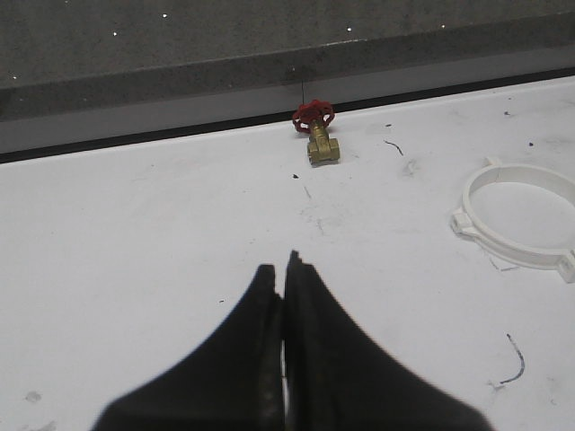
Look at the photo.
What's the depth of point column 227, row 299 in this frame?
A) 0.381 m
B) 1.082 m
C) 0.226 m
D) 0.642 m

A)

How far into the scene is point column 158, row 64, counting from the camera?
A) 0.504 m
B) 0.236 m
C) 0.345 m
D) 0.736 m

A)

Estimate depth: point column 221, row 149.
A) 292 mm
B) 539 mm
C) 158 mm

B)

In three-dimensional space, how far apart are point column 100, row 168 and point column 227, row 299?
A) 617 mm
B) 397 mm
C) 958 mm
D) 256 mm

D)

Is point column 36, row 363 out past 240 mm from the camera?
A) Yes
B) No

A)

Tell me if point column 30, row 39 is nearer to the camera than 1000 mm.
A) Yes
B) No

A)

